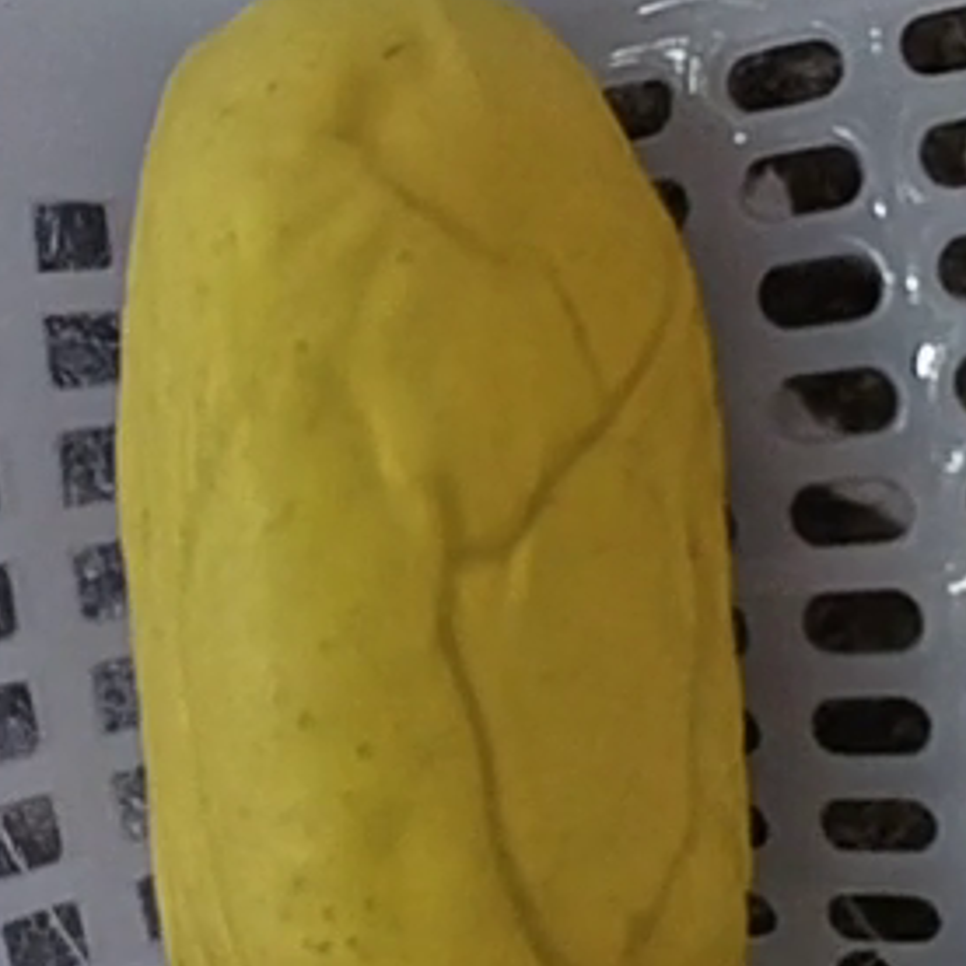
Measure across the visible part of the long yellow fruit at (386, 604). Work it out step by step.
Actual size ≈ 4.2 cm
Edge pixels: (136, 622), (726, 580)
Size in pixels = sqrt((726 - 136)^2 + (622 - 580)^2) = 591 px
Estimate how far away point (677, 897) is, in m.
0.078
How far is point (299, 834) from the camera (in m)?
0.069
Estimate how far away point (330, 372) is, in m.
0.070
